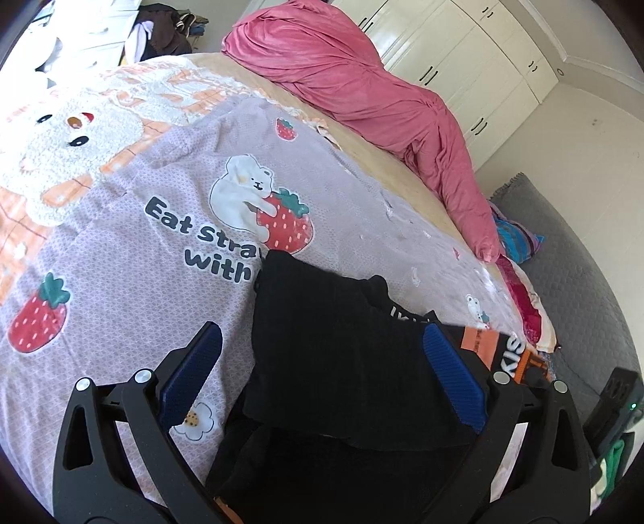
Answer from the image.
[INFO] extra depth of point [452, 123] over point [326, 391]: 86.9 cm.
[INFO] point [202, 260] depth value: 21.3 cm.
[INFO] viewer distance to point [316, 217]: 36.6 cm.
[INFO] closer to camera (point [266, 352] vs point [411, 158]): Point [266, 352].
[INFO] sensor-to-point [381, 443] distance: 17.6 cm.
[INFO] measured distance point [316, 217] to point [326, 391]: 24.7 cm.
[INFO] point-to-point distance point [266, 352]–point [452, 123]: 139.1 cm.
